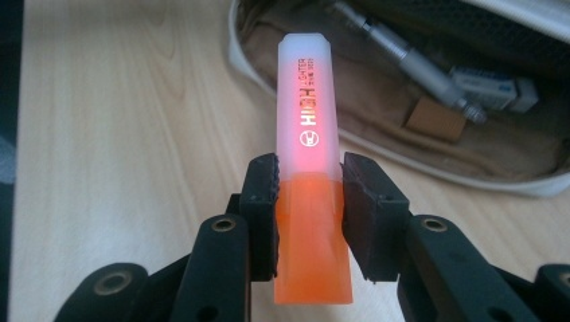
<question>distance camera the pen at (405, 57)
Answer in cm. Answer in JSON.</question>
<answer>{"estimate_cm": 17.3}</answer>
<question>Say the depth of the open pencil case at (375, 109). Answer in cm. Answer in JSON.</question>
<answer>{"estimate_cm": 16.8}</answer>
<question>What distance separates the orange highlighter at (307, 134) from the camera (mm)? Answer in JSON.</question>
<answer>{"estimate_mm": 95}</answer>
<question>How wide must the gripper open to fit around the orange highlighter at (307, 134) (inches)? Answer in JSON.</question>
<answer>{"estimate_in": 0.7}</answer>
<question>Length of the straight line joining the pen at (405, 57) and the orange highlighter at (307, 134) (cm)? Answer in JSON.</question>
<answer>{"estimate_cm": 11.5}</answer>
